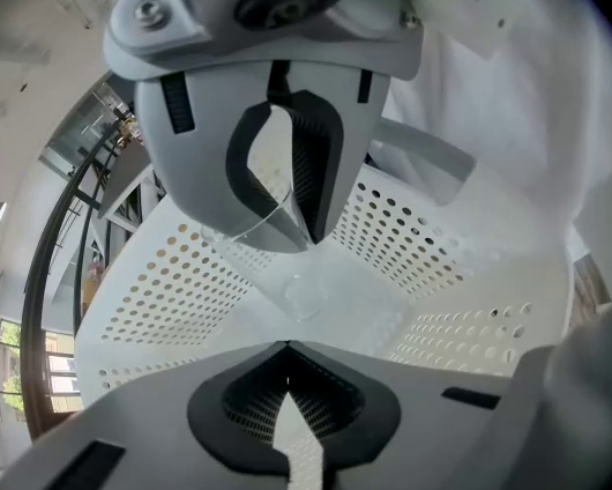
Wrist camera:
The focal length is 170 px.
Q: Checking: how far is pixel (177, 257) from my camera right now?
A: 146 millimetres from the camera.
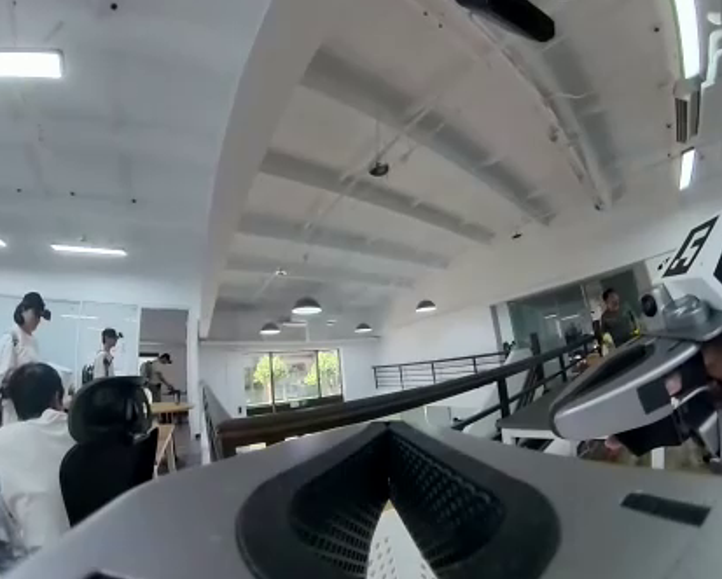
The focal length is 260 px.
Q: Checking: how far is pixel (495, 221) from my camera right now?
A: 5224 millimetres from the camera.
